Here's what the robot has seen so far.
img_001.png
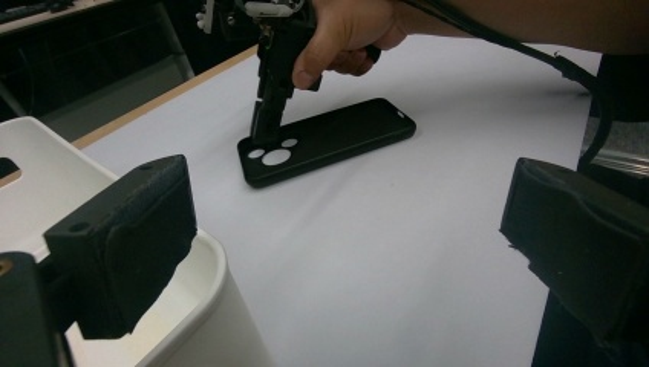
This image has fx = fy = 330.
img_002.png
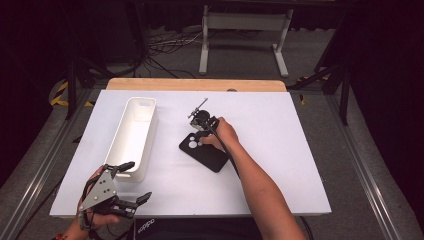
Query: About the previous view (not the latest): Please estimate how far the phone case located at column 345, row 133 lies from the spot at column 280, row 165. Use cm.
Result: 7.5 cm
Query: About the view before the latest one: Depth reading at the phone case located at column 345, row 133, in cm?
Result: 33.5 cm
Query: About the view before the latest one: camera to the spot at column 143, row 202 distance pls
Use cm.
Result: 7.2 cm
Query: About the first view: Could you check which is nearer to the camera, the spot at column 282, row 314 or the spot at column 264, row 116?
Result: The spot at column 282, row 314
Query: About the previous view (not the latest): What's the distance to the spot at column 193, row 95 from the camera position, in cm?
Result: 50.2 cm
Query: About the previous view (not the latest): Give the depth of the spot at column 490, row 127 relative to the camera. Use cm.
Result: 30.5 cm
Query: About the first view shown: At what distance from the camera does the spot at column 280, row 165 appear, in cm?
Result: 30.9 cm
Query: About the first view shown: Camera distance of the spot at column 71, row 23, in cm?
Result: 97.5 cm
